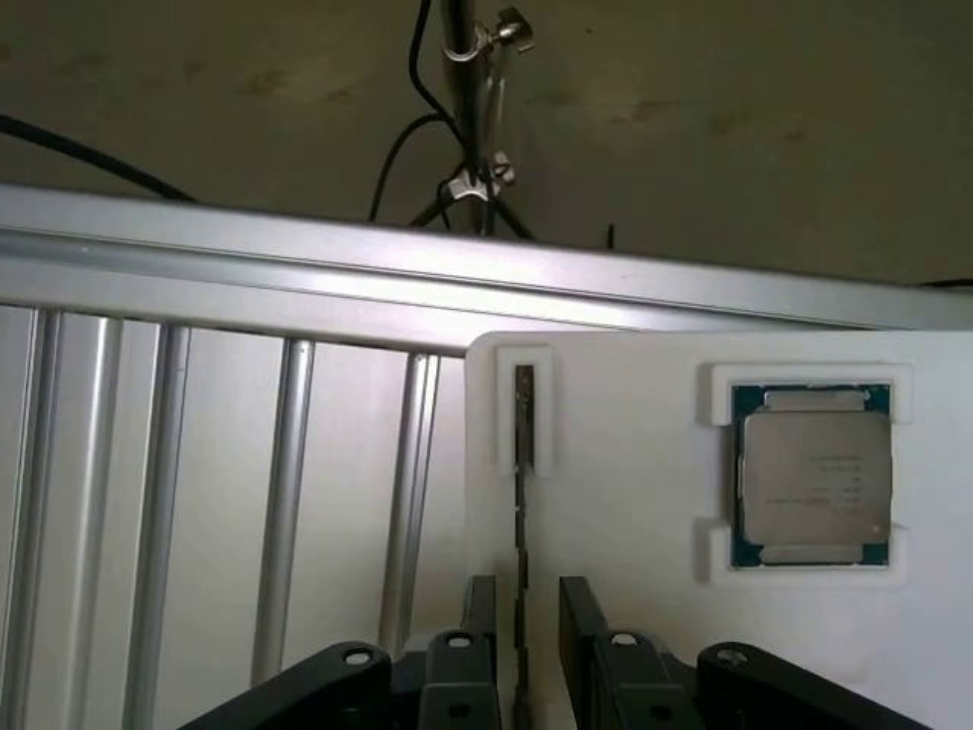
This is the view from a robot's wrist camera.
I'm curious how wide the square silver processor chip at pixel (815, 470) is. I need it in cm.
About 4.2 cm across.
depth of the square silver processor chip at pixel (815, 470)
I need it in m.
0.167 m, roughly.
